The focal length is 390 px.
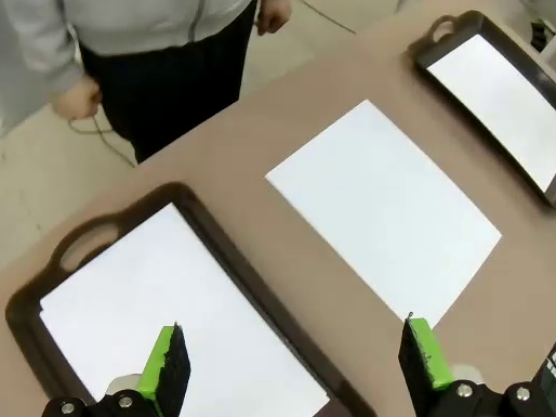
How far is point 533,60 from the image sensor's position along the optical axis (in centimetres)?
70.2

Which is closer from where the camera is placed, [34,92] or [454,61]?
[454,61]

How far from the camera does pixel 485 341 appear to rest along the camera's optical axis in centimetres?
46.8

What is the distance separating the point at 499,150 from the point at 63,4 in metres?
0.717

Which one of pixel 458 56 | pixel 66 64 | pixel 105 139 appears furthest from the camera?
pixel 105 139

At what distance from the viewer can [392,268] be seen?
1.612 ft

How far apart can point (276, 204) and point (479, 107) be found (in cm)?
41.6

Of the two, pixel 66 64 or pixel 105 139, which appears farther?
pixel 105 139

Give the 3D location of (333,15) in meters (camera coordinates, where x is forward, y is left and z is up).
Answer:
(1.922, -0.293, 1.045)

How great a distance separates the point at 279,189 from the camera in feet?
1.688

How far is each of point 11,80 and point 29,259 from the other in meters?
1.753

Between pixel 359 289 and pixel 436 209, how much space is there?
0.173 m

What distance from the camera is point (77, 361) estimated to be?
1.309 feet

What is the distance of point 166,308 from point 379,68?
504 mm

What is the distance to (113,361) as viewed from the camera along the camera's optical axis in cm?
40.6

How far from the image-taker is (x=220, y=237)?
18.25 inches

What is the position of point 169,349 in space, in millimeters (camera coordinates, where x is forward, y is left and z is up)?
(125, 38, -48)

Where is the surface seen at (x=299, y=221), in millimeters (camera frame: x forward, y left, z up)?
(500, -27, -17)

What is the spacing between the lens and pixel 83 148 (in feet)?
4.982

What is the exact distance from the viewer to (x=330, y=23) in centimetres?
189.5

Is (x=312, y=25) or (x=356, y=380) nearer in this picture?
(x=356, y=380)

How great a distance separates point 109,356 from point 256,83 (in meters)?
1.467

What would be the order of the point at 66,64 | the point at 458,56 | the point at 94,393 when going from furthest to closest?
the point at 458,56 → the point at 66,64 → the point at 94,393
